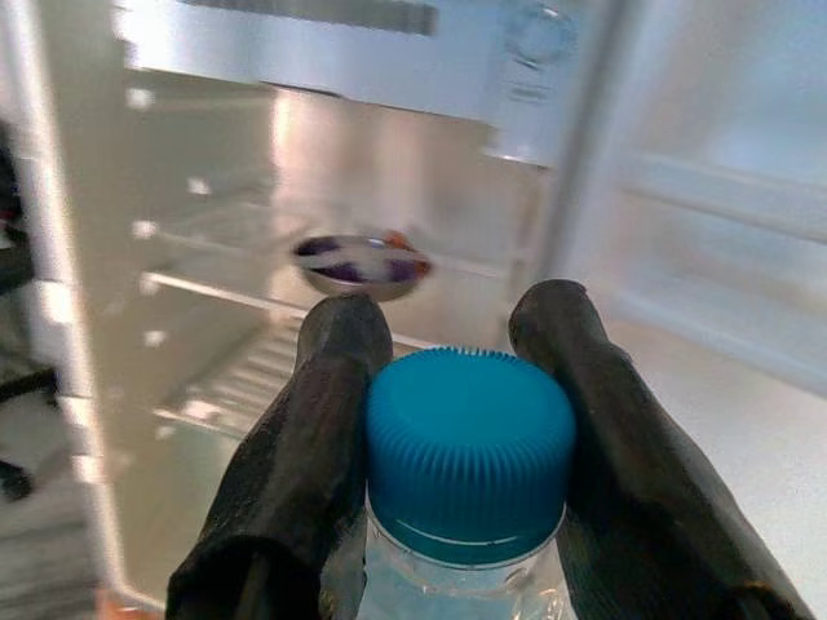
1. Determine whether the blue cap seen at [472, 426] is wider than 4 centimeters.
A: No
B: Yes
A
2. From where this photo was taken, how far away is the blue cap seen at [472, 426]?
A: 10.9 centimeters
B: 6.6 centimeters
B
